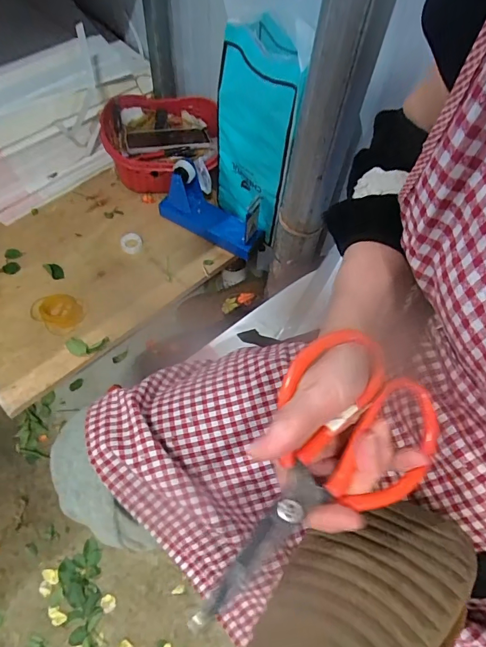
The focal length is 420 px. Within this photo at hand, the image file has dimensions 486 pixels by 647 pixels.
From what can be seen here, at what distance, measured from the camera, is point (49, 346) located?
68.3 cm

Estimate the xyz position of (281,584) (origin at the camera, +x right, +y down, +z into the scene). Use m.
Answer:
(0.023, 0.154, 0.247)

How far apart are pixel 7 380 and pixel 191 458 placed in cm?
39.1

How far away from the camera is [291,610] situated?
235 mm

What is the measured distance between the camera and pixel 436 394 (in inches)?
12.59

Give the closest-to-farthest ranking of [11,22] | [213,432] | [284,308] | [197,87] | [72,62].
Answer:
[213,432] < [284,308] < [72,62] < [11,22] < [197,87]

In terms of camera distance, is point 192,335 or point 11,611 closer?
point 11,611

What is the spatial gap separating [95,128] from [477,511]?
2.816ft

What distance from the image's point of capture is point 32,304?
70.7 cm

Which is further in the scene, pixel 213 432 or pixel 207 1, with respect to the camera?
pixel 207 1

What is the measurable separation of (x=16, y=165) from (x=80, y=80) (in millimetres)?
184

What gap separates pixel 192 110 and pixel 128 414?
62.8 centimetres

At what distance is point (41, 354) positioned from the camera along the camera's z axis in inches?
26.66

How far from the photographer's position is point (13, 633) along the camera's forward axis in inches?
29.43

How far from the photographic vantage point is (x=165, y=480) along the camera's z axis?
0.387m

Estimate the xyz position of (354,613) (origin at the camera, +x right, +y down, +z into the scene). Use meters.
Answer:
(0.062, 0.161, 0.232)

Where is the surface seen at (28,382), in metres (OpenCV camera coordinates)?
(-0.327, 0.090, 0.639)

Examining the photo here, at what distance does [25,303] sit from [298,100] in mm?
535

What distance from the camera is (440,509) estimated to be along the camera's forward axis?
320 millimetres

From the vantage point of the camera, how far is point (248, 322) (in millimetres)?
646

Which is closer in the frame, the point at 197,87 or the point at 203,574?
the point at 203,574

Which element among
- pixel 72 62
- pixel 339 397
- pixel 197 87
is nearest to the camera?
pixel 339 397

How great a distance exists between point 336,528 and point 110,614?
0.741 metres
